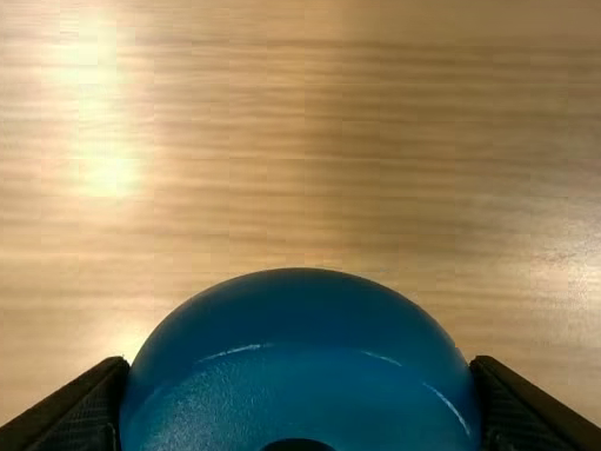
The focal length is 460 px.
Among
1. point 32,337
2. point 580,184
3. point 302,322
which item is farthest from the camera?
point 32,337

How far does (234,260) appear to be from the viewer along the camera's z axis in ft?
0.556

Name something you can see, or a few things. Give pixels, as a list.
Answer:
- dark blue ring (298, 391)

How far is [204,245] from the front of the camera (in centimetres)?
16.7

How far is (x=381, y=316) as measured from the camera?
0.076 meters

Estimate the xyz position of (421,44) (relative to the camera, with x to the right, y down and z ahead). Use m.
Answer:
(0.034, -0.051, 0.128)

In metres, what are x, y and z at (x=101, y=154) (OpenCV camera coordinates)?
(-0.065, -0.023, 0.149)

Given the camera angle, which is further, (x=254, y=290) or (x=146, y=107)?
(x=146, y=107)

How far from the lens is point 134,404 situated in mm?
77

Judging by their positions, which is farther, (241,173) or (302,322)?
(241,173)

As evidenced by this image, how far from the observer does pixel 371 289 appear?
0.081m

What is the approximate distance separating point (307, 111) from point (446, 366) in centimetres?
8.9

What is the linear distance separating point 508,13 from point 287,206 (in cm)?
8.7

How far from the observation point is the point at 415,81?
0.439 ft

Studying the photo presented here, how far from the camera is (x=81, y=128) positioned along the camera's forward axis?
0.474 feet

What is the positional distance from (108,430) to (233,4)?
0.108 meters

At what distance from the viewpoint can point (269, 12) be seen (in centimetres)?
12.5

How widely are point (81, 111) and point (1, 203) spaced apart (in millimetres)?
50
